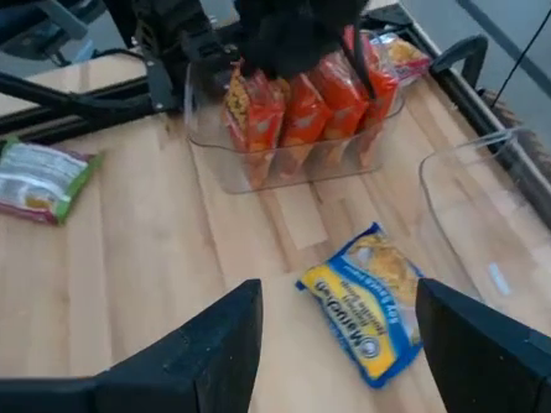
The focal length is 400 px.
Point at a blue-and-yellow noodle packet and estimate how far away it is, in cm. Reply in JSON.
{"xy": [363, 283], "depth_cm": 42.4}
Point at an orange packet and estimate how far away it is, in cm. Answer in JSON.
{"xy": [253, 111], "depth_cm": 43.9}
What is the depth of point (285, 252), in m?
0.493
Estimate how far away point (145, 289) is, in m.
0.481
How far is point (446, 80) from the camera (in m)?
0.609
